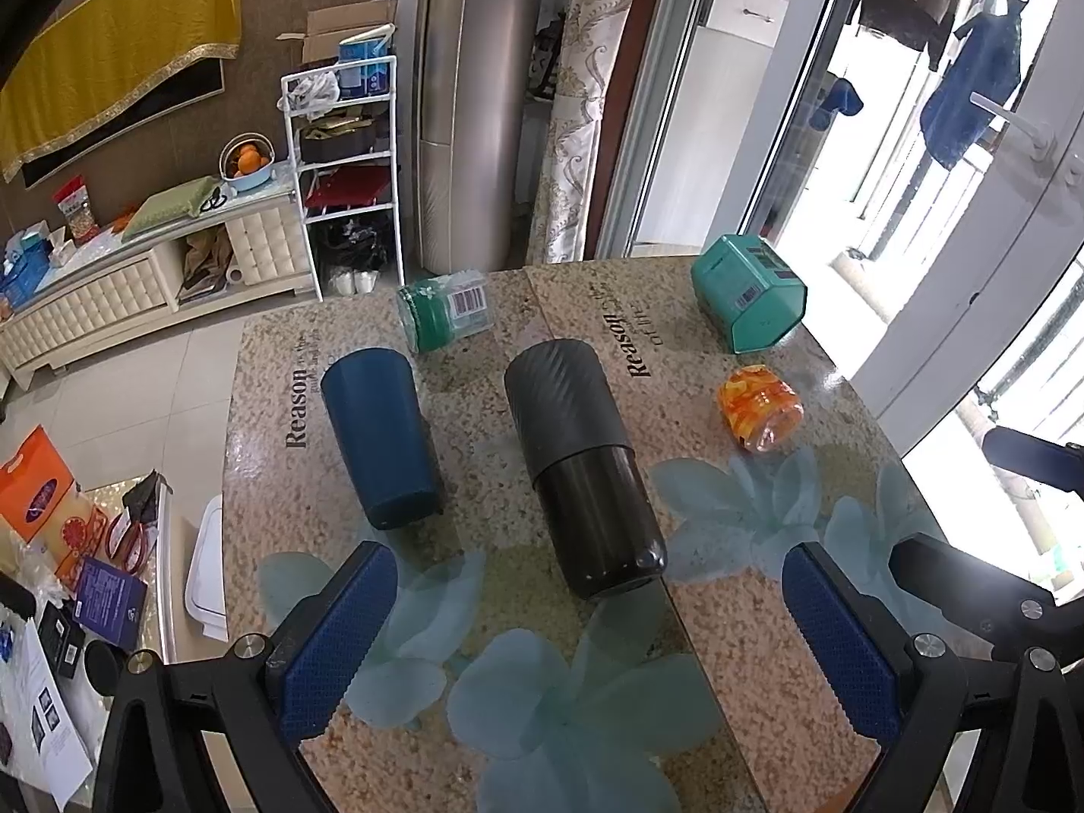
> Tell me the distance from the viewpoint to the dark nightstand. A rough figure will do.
No dark nightstand in view, so I can't say.
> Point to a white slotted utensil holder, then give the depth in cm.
I can't tell, because I don't see any white slotted utensil holder.
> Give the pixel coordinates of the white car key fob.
I can't answer that: there isn't a white car key fob in the photo.
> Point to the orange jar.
(760, 410)
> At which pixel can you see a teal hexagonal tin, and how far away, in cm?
(749, 300), 43 cm
